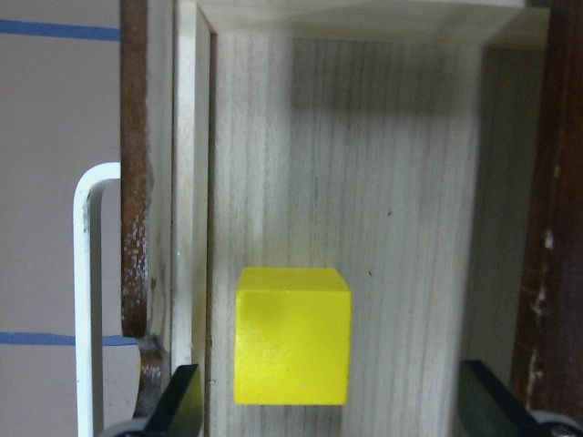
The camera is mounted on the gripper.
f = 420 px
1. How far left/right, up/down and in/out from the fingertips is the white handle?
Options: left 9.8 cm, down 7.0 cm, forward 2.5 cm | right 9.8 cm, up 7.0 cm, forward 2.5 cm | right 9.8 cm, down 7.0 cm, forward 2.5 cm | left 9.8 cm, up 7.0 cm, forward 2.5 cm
left 9.8 cm, up 7.0 cm, forward 2.5 cm
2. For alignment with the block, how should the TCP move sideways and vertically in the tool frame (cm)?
left 1.3 cm, up 1.9 cm
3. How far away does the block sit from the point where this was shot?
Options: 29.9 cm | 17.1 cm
17.1 cm
